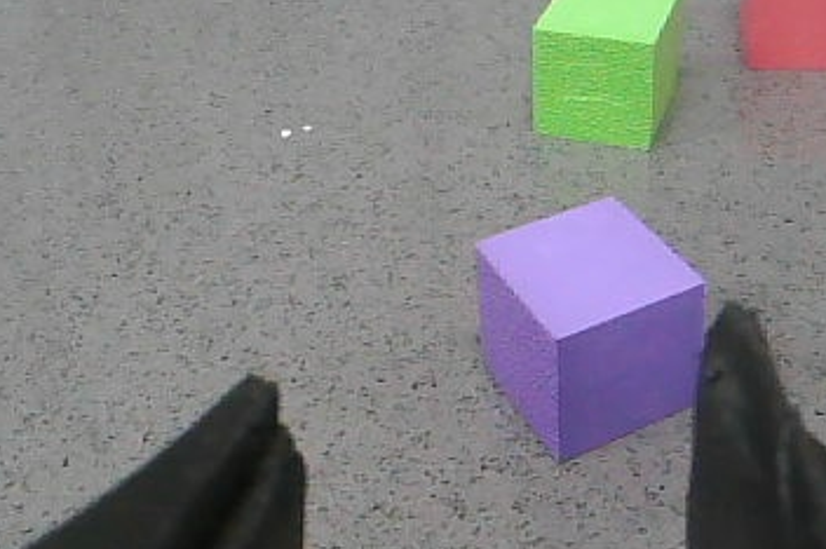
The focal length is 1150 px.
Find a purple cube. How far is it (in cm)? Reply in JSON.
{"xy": [594, 310], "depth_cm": 38.2}
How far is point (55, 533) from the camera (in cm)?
8.3
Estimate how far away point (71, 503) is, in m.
0.401
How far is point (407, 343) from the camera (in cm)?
46.1
